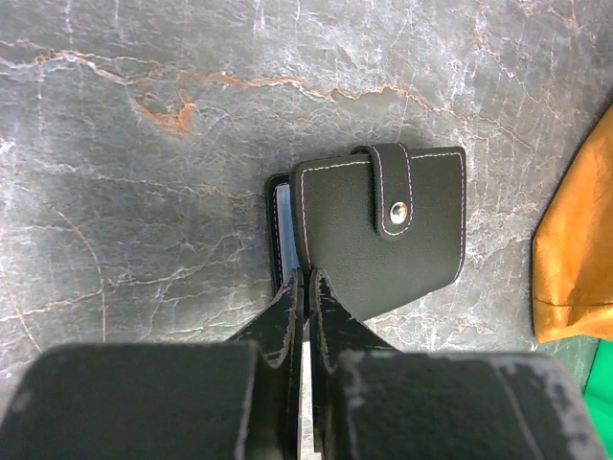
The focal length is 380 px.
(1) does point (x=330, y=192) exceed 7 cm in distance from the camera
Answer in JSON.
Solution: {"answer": true}
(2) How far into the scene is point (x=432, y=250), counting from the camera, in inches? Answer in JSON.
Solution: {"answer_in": 7.2}
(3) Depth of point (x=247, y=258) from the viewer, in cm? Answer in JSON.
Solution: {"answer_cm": 15.2}
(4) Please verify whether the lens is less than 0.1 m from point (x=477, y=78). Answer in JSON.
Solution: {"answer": false}
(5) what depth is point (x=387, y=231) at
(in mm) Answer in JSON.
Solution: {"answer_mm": 159}
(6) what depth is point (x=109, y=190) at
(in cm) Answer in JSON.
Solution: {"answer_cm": 12.0}
